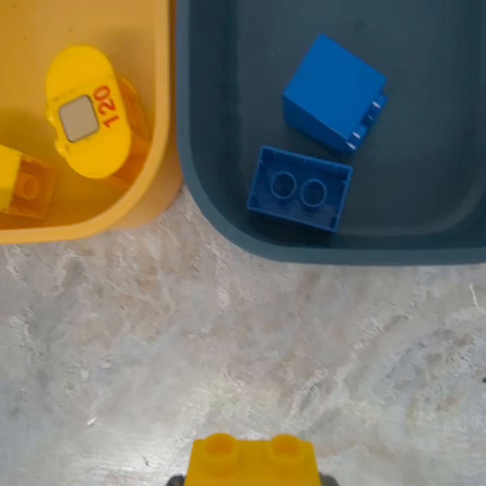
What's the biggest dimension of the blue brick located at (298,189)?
4.9cm.
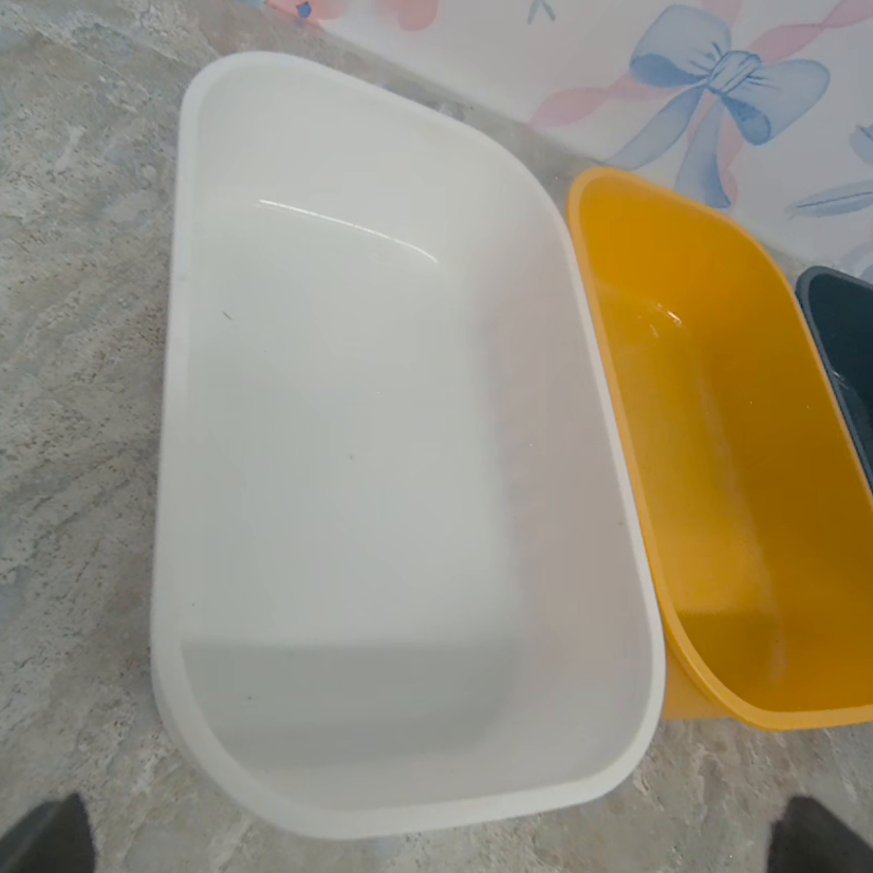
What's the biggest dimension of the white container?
24.2cm.
